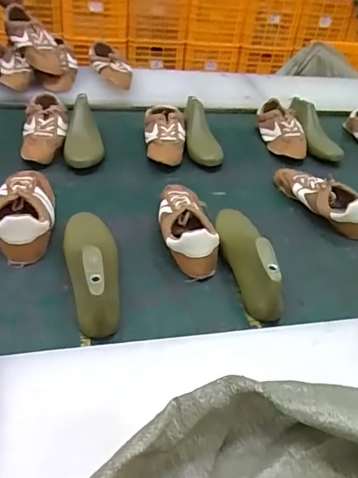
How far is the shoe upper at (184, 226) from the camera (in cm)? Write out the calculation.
Edge pixels: (165, 186), (212, 275)
Actual span ≈ 18.9 cm
Span in pixels = √((212 − 165)² + (275 − 186)²) = 101 px
Focal length ≈ 450 px
Depth = focal length × actual span ÷ span in pixels = 450 × 18.9 ÷ 101 = 84.2 cm
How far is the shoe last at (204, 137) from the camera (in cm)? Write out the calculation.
Edge pixels: (188, 97), (218, 165)
Actual span ≈ 19.0 cm
Span in pixels = √((218 − 188)² + (165 − 97)²) = 74 px
Depth = focal length × actual span ÷ span in pixels = 450 × 19.0 ÷ 74 = 115.5 cm
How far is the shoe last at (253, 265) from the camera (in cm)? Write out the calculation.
Edge pixels: (229, 209), (276, 321)
Actual span ≈ 21.2 cm
Span in pixels = √((276 − 229)² + (321 − 209)²) = 121 px
Depth = focal length × actual span ÷ span in pixels = 450 × 21.2 ÷ 121 = 78.8 cm
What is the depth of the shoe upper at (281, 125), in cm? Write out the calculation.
Edge pixels: (269, 99), (302, 159)
Actual span ≈ 19.3 cm
Span in pixels = √((302 − 269)² + (159 − 99)²) = 68 px
Depth = focal length × actual span ÷ span in pixels = 450 × 19.3 ÷ 68 = 127.7 cm
